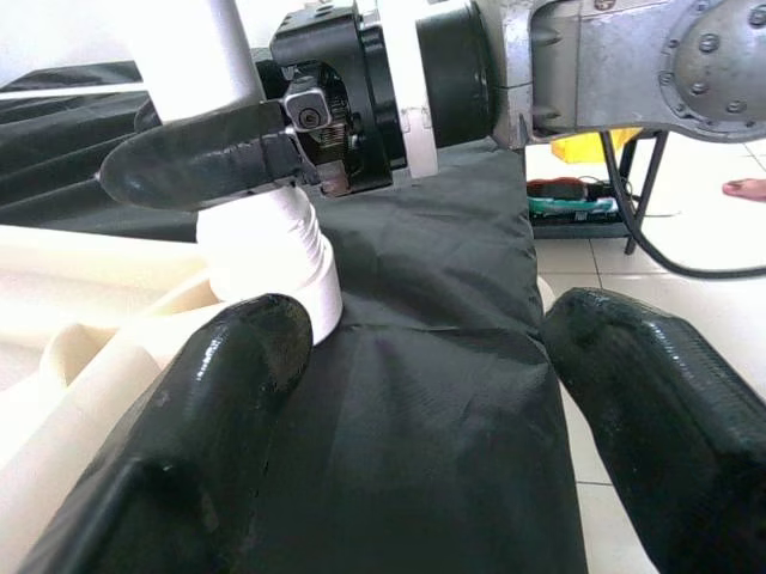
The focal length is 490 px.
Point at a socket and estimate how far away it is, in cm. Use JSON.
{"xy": [269, 256], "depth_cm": 18.5}
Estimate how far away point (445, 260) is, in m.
0.247
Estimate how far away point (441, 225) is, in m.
0.271
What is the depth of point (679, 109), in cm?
14.5
